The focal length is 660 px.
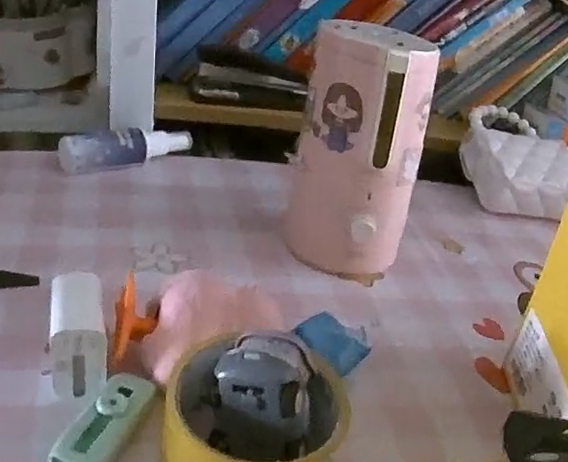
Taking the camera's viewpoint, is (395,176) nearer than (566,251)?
No

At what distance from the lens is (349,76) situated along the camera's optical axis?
1.352ft

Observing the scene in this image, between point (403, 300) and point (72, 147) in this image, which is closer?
point (403, 300)

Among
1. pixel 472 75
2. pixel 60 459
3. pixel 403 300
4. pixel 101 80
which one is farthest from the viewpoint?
pixel 472 75

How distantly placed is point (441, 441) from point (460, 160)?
0.41m

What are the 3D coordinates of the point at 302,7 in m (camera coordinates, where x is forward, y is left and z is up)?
(0.658, -0.027, 0.229)

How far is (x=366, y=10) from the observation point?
669mm

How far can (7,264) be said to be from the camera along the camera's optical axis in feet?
1.36

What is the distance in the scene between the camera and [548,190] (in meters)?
0.62

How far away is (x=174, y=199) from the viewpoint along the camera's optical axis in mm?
532

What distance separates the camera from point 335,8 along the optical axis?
26.13 inches

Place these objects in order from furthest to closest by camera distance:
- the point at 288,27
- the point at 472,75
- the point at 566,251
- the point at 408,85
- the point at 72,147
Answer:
the point at 472,75 > the point at 288,27 > the point at 72,147 > the point at 408,85 > the point at 566,251

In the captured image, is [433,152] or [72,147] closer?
[72,147]

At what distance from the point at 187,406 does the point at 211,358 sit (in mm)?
29

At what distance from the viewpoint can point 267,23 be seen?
2.170 ft

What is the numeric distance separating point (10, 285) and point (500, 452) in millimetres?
312

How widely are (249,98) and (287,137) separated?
0.06 meters

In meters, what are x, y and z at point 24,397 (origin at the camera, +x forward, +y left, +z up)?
(0.311, 0.131, -0.084)

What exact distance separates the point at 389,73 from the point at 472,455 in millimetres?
226

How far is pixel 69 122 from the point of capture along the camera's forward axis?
0.66 m

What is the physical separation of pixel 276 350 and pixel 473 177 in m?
0.42

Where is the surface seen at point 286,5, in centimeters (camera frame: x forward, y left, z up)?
(65.7, -1.1, 23.1)

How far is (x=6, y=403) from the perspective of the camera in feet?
1.00
